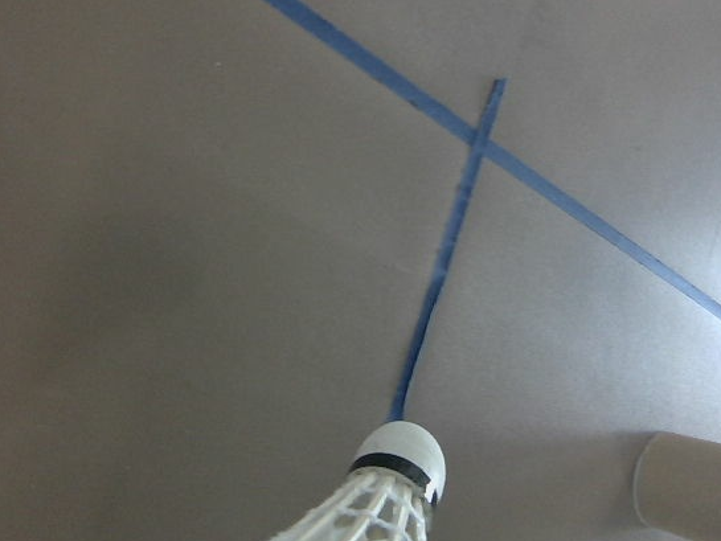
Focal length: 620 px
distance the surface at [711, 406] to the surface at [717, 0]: 31.7cm
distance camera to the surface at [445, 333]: 31.8cm
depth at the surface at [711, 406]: 47.2cm
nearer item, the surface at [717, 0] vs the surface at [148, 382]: the surface at [148, 382]
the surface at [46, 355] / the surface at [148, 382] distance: 3.7cm
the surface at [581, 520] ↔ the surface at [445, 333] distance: 16.6cm
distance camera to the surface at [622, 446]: 40.6cm
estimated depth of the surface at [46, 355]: 21.5cm
